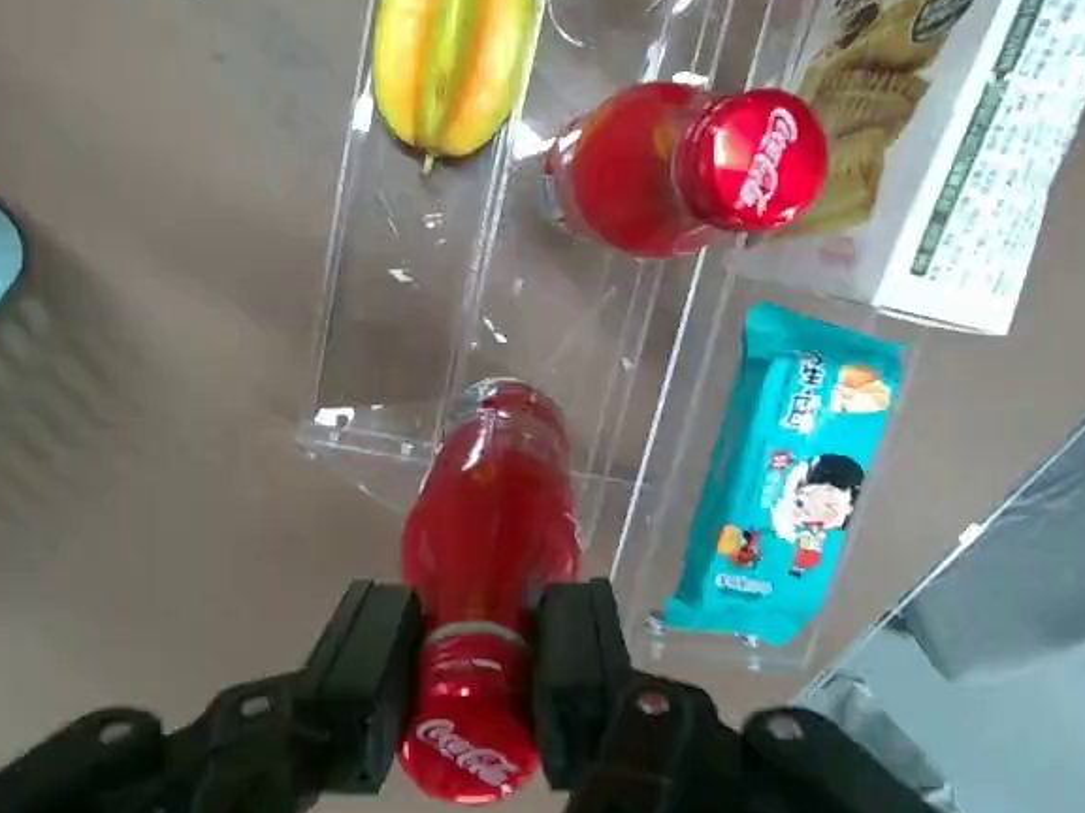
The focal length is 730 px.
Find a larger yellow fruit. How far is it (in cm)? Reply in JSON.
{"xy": [451, 32], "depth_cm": 30.9}
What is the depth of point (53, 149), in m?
0.365
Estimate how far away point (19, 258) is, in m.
0.367
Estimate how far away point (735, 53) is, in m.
0.386
